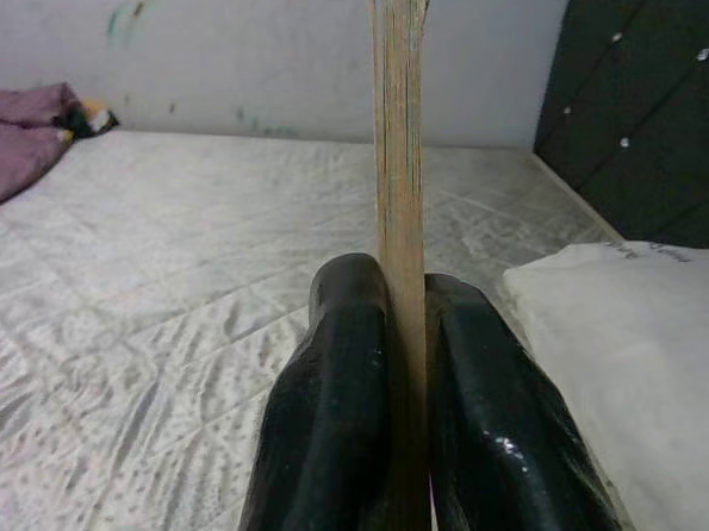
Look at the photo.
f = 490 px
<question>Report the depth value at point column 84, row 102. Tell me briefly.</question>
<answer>51 inches.</answer>
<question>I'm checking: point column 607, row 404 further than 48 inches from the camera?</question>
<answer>No.</answer>
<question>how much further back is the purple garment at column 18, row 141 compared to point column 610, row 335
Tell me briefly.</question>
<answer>The purple garment at column 18, row 141 is farther by 24 inches.</answer>
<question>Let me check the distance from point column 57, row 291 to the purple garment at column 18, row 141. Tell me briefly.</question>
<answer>roughly 24 inches</answer>
